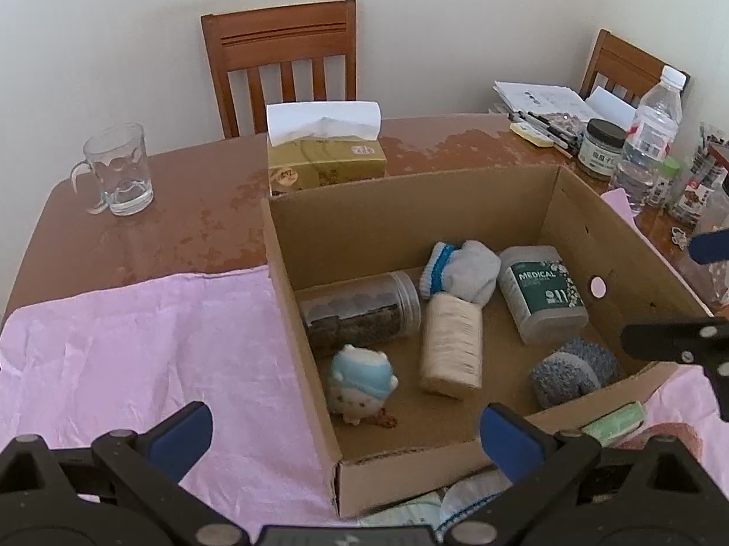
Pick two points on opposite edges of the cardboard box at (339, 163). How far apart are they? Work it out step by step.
True span ≈ 12.8 cm
Edge pixels: (268, 168), (385, 160)
Span in pixels = sqrt((385 - 268)^2 + (168 - 160)^2) = 117 px
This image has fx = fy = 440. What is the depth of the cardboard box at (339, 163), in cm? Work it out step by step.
Depth = focal length * true span / span in pixels = 440 * 12.8 / 117 = 48.1 cm
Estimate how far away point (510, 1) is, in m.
0.99
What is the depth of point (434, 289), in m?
0.37
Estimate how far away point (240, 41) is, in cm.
86.3
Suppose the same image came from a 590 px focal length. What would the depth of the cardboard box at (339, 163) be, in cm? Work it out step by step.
Depth = focal length * true span / span in pixels = 590 * 12.8 / 117 = 64.5 cm
